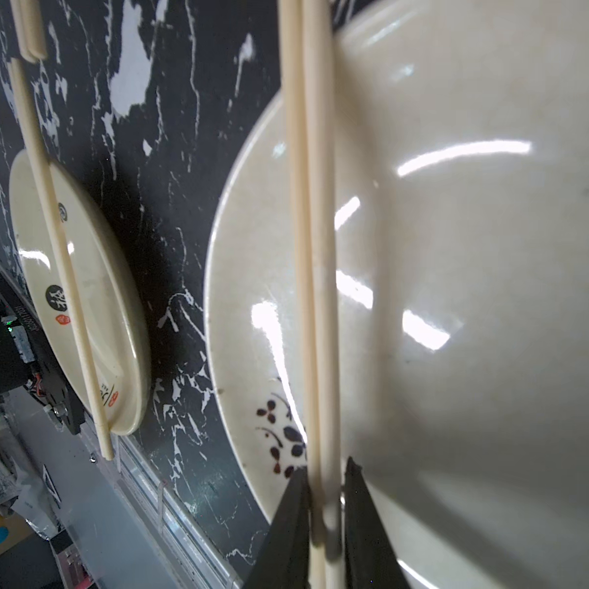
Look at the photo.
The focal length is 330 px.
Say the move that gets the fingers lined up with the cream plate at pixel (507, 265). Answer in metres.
0.033 m to the right / 0.066 m up.
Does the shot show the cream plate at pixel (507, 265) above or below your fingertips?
Above.
